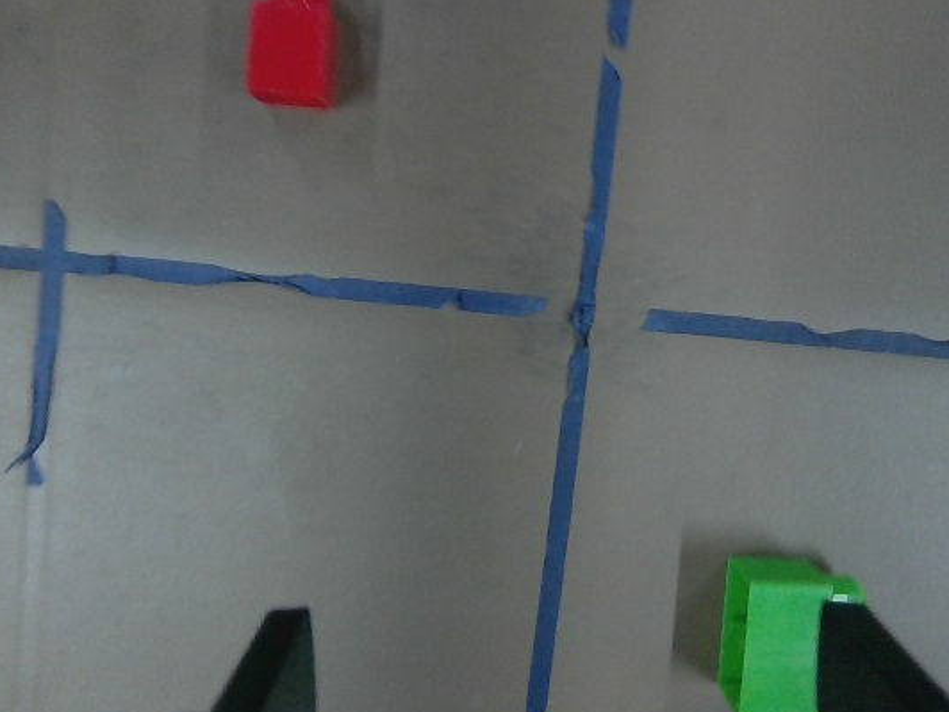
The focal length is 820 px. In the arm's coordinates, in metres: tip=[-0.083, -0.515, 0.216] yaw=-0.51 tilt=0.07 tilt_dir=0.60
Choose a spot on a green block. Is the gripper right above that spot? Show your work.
Green block: pixel (775, 593)
Spot straight below the gripper: (514, 435)
Offset right in the image ≈ 0.111 m
Offset up in the image ≈ -0.067 m
Image right, in the arm's axes = (cos(yaw), sin(yaw)) = (cos(-0.51), sin(-0.51)) = (0.873, -0.488)
Image up, in the arm's axes = (-sin(yaw), cos(yaw)) = (0.488, 0.873)
Move = offset right * image right + offset up * image up = 0.111 * (0.873, -0.488) + (-0.067) * (0.488, 0.873) = (0.064, -0.113) m
Target = tip + move = (-0.083, -0.515) + (0.064, -0.113) = (-0.019, -0.628) m
Distance to move = sqrt(0.064^2 + (-0.113)^2) = 0.130 m
Lined up (within 0.02 m)? 0.130 >= 0.02, so no
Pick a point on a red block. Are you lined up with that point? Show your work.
Red block: pixel (291, 66)
Spot straight below the gripper: (514, 435)
Offset right in the image ≈ -0.089 m
Offset up in the image ≈ 0.157 m
Image right, in the arm's axes = (cos(yaw), sin(yaw)) = (cos(-0.51), sin(-0.51)) = (0.873, -0.488)
Image up, in the arm's axes = (-sin(yaw), cos(yaw)) = (0.488, 0.873)
Move = offset right * image right + offset up * image up = -0.089 * (0.873, -0.488) + 0.157 * (0.488, 0.873) = (-0.001, 0.180) m
Target = tip + move = (-0.083, -0.515) + (-0.001, 0.180) = (-0.084, -0.335) m
Distance to move = sqrt((-0.001)^2 + 0.180^2) = 0.180 m
Lined up (within 0.02 m)? 0.180 >= 0.02, so no
